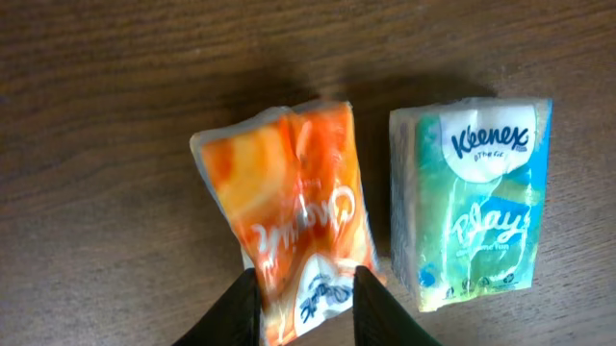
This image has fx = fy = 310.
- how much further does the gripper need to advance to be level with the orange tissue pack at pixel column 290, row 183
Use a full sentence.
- The along-axis distance from the fingertips to the orange tissue pack at pixel column 290, row 183 works out to 1.5 centimeters.
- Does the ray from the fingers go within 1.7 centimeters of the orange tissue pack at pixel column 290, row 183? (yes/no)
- No.
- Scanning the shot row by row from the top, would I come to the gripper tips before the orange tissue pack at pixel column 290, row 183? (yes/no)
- No.
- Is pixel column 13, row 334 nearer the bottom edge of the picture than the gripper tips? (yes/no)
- Yes.
